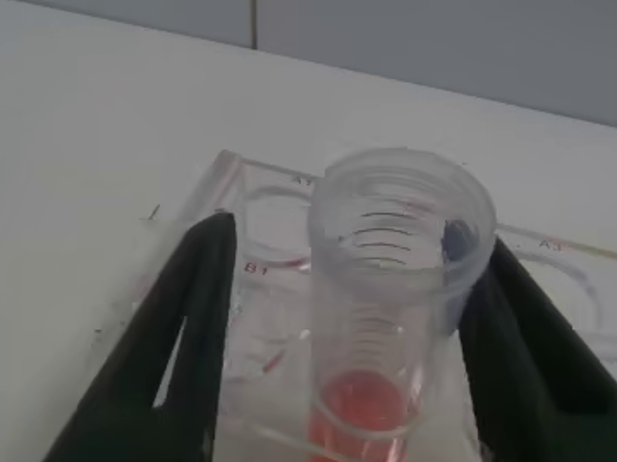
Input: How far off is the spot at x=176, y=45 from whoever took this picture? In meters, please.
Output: 0.364 meters
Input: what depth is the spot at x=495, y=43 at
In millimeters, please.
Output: 316 millimeters
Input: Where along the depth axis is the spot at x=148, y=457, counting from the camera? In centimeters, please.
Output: 7.7 centimeters
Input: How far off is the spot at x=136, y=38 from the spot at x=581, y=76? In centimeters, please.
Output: 27.1 centimeters
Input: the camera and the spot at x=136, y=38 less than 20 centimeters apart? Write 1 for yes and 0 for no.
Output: 0
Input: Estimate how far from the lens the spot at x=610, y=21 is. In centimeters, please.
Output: 29.0 centimeters
